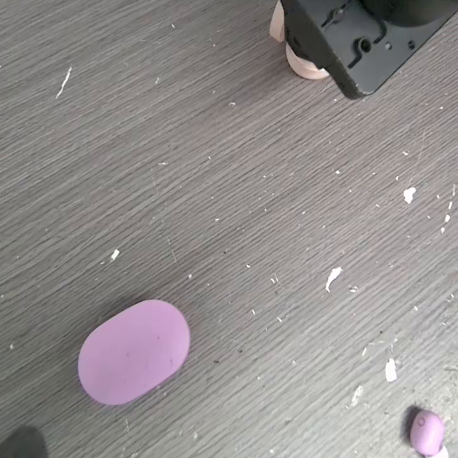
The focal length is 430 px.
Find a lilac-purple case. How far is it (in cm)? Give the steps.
Position in the image: (133, 351)
Endpoints: (111, 318), (155, 386)
Size in the image = √((155 - 111)² + (386 - 318)²) = 81 px
Physical size ≈ 4.0 cm
Distance from the camera = focal length × physical size / size in the image = 430 × 4.0 / 81 = 21.2 cm
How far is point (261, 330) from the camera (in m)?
0.257
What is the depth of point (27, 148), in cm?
27.6
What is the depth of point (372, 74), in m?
0.180
